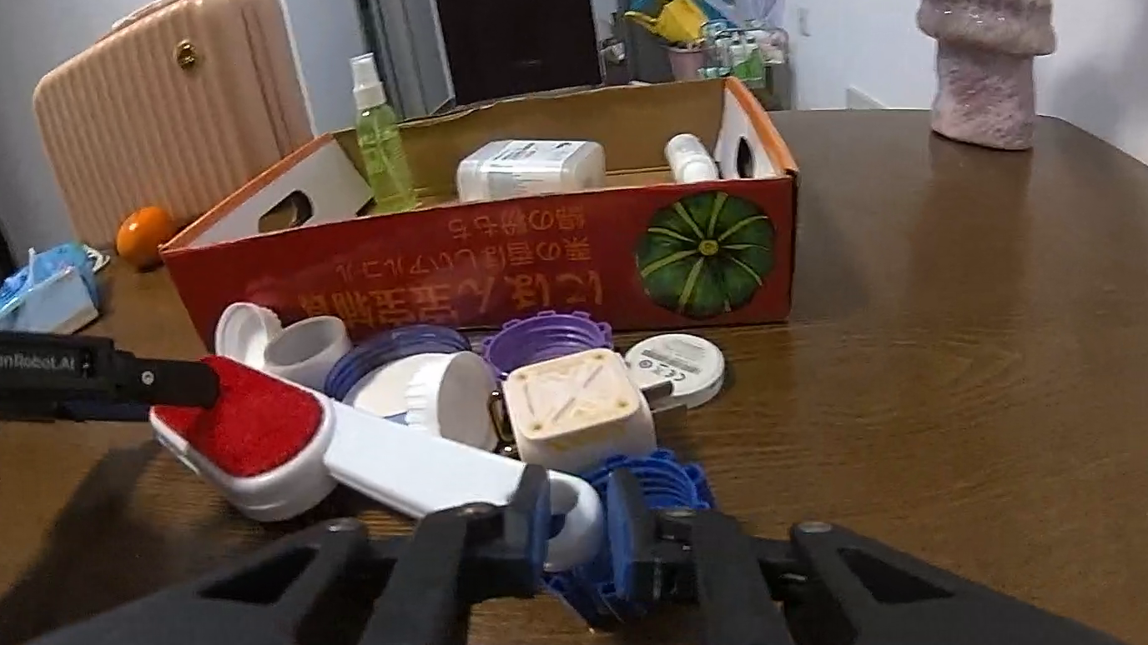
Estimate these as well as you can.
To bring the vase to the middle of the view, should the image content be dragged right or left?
Left
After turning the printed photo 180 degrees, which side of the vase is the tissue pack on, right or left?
Right
